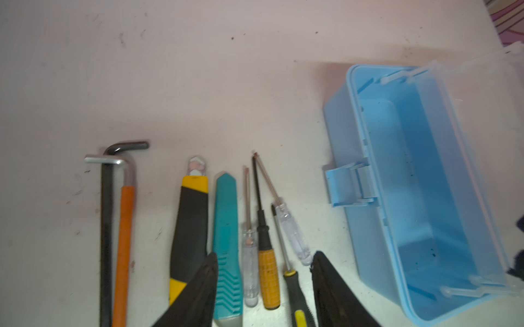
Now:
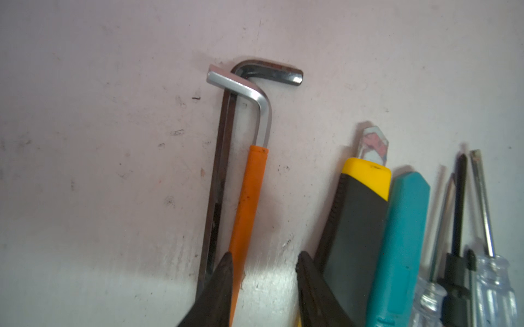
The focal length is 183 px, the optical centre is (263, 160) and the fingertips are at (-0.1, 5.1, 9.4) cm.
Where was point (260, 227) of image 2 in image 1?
[138, 230]
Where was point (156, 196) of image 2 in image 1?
[68, 232]
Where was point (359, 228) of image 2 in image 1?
[191, 211]
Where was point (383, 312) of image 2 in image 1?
[217, 254]
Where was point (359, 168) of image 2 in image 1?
[186, 180]
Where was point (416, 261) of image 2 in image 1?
[234, 219]
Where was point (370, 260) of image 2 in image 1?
[202, 226]
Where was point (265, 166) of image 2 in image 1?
[134, 195]
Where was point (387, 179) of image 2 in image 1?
[205, 181]
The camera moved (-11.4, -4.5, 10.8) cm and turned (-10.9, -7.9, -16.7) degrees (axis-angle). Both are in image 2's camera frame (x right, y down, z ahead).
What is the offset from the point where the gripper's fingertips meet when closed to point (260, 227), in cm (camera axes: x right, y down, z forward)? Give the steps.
Same point in image 1: (138, 230)
Lens distortion: small
Corrected for the turn = (138, 230) rotated by (10.9, 7.9, 16.7) degrees = (167, 158)
Shift in x = 167 - 260 = -93 px
Pixels from centre = 167 - 263 = -96 px
Depth = (focal length * move right - pixels from centre * move ahead) / shift = (183 * (-11.4) - (-96) * 10.8) / (-93) = (-2086.2 - (-1036.8)) / (-93) = -1049.4 / (-93) = 11.3 cm
Right of the camera ≈ -0.2 cm
Down from the camera ≈ 3.8 cm
Offset = (right, down, depth) - fingertips = (-0.2, 3.8, 11.3) - (-0.1, 5.1, 9.4) = (-0.1, -1.3, 1.9) cm
Between the fingers? no
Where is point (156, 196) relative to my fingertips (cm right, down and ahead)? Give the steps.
Same point in image 1: (68, 232)
Lens distortion: small, but non-square pixels can throw off triangulation
Depth ≈ 10.9 cm
Right of the camera = (x - centre x) * depth / focal length = (156 - 263) * 10.9 / 183 = -6.4 cm
Down from the camera = (y - centre y) * depth / focal length = (196 - 160) * 10.9 / 183 = 2.1 cm
Offset = (right, down, depth) - fingertips = (-6.4, 2.1, 10.9) - (-0.1, 5.1, 9.4) = (-6.3, -3.0, 1.5) cm
Between the fingers? no
